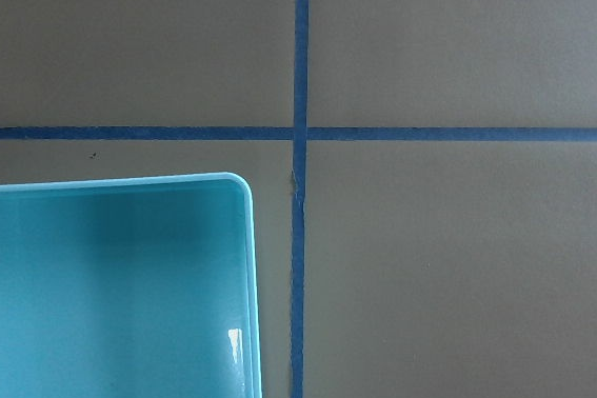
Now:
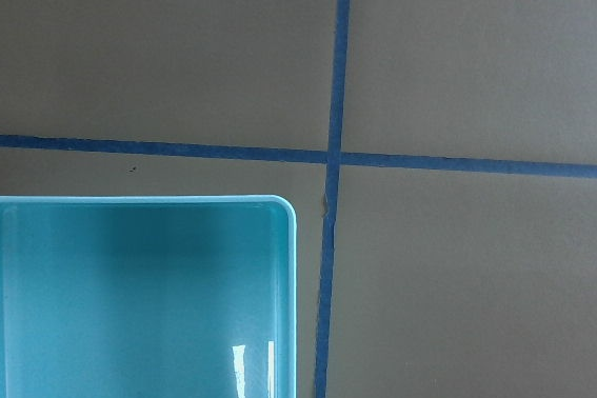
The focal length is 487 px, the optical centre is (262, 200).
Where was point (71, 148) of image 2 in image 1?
[27, 137]
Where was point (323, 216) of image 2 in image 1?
[292, 194]
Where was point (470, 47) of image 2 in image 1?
[435, 11]
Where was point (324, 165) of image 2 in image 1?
[291, 142]
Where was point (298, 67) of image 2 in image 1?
[258, 41]
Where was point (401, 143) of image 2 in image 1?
[369, 115]
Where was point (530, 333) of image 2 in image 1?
[509, 304]
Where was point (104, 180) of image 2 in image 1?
[64, 168]
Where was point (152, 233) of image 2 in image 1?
[116, 220]
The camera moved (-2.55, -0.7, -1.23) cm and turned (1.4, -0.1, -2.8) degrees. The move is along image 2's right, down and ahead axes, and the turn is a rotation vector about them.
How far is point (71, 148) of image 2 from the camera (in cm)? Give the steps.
Same point in image 1: (27, 137)
Lens distortion: small
Corrected for the turn = (27, 137) rotated by (-1.4, 0.1, 2.8) degrees = (32, 138)
Disparity in x = 32 - 71 = -39 px
Pixels from centre = 32 - 262 = -230 px
Depth = (focal length * move right - pixels from centre * move ahead) / disparity = (487 * (-2.55) - (-230) * (-1.23)) / (-39) = (-1241.85 - 282.9) / (-39) = -1524.75 / (-39) = 39.1 cm
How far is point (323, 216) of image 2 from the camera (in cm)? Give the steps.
Same point in image 1: (292, 194)
Lens distortion: small
Corrected for the turn = (292, 194) rotated by (-1.4, 0.1, 2.8) degrees = (293, 207)
Disparity in x = 293 - 323 = -30 px
Pixels from centre = 293 - 262 = 31 px
Depth = (focal length * move right - pixels from centre * move ahead) / disparity = (487 * (-2.55) - 31 * (-1.23)) / (-30) = (-1241.85 - (-38.13)) / (-30) = -1203.72 / (-30) = 40.1 cm
